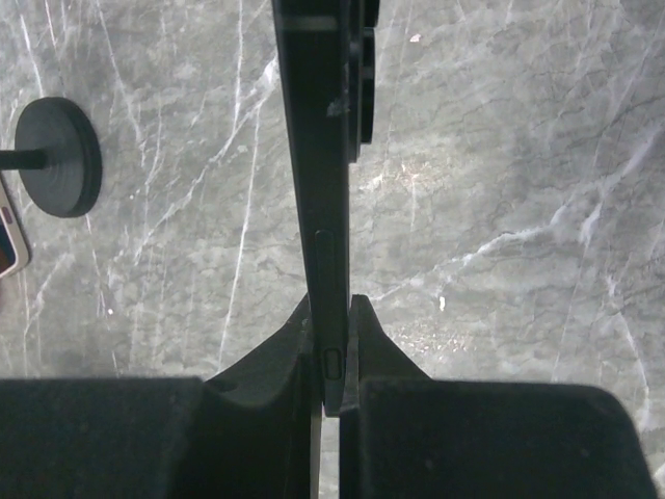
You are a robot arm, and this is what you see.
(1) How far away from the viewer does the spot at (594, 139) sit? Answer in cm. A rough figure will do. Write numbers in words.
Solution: twenty-one centimetres
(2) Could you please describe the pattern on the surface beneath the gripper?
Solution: The surface has a marble-like pattern with pale, irregular veins.
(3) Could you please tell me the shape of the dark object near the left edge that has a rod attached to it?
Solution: It has a round, disc-like shape.
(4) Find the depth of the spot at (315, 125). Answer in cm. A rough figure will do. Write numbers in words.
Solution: seven centimetres
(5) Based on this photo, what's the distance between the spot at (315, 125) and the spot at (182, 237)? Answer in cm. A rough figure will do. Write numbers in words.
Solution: thirty-three centimetres
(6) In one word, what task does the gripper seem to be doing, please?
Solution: Grasping
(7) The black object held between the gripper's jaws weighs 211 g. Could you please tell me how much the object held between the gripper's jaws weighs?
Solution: The object held between the gripper's jaws weighs 211 g.
